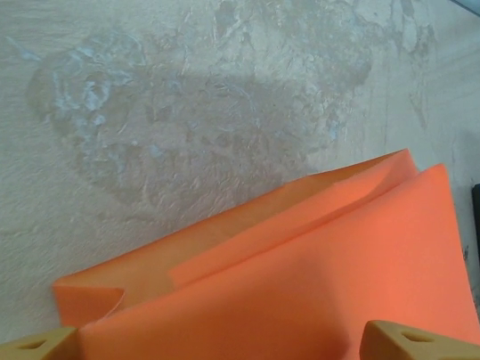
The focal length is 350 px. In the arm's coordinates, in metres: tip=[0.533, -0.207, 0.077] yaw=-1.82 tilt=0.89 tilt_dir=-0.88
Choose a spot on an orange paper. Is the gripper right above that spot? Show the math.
Orange paper: at (249, 347)
Spot straight below the gripper: (220, 338)
Gap right in the picture ≈ 0.005 m
Gap up in the picture ≈ -0.002 m
Picture right, in the arm's axes = (cos(yaw), sin(yaw)) = (cos(-1.82), sin(-1.82)) = (-0.247, -0.969)
Picture up, in the arm's axes = (-sin(yaw), cos(yaw)) = (0.969, -0.247)
Move = gap right · picture right + gap up · picture up = 0.005 · (-0.247, -0.969) + (-0.002) · (0.969, -0.247) = (-0.003, -0.004) m
Goal = tip + move = (0.533, -0.207) + (-0.003, -0.004) = (0.530, -0.211) m
Length of the move = √((-0.003)² + (-0.004)²) = 0.005 m
Lined up (within 0.02 m)? 0.005 < 0.02, so yes
